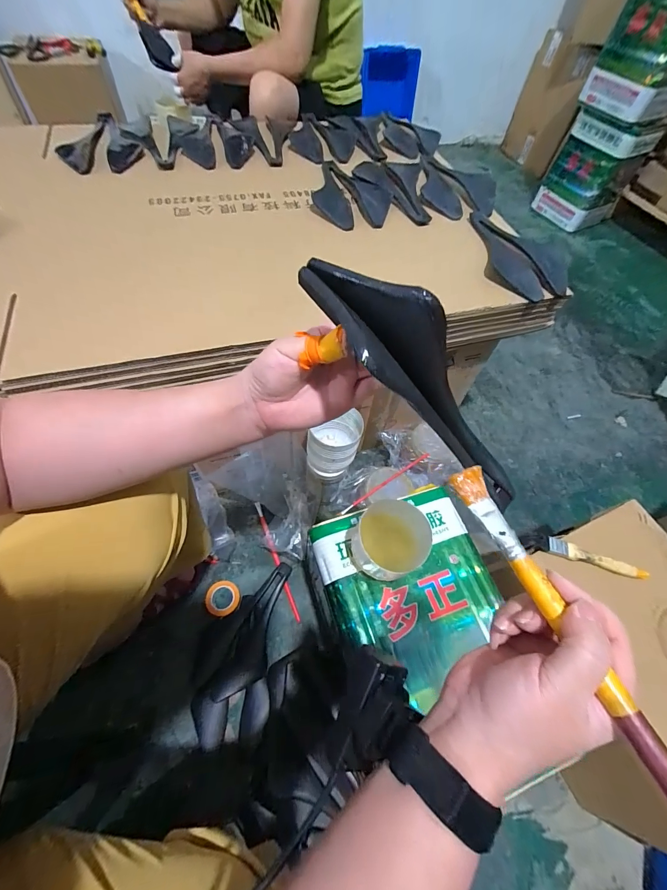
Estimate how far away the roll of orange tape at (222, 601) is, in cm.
65.8
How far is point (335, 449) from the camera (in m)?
0.593
